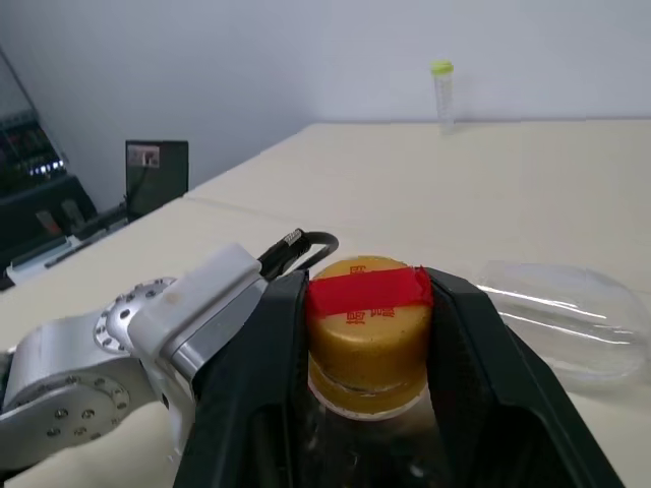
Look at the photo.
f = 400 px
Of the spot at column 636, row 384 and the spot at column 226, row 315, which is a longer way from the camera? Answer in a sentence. The spot at column 636, row 384 is the more distant one.
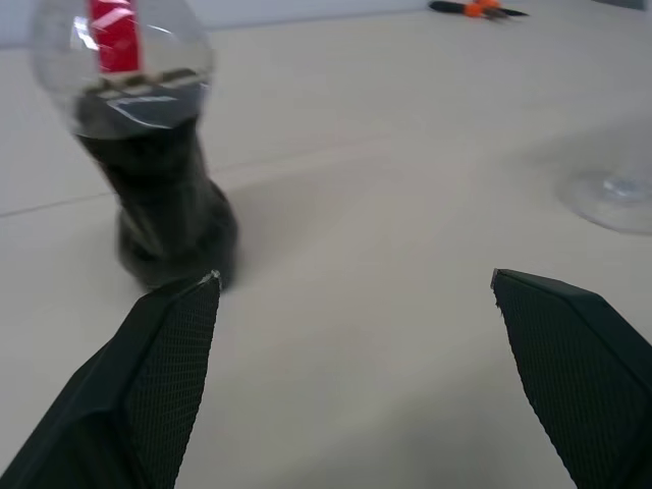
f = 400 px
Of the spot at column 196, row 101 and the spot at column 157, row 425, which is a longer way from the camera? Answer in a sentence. The spot at column 196, row 101 is the more distant one.
